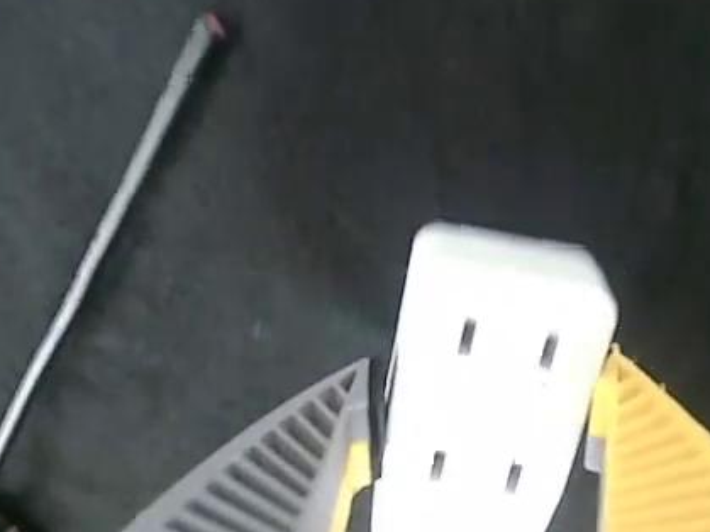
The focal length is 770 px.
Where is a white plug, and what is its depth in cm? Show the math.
Location: (507, 315)
Opposite edges: (389, 389), (583, 423)
Apparent span = √((583 - 389)² + (423 - 389)²) = 197 px
Real span ≈ 2.9 cm
Distance = focal length · real span / apparent span = 770 · 2.9 / 197 = 11.3 cm
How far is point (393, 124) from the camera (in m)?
0.12
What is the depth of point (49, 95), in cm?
12.2
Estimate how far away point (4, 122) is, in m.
0.12
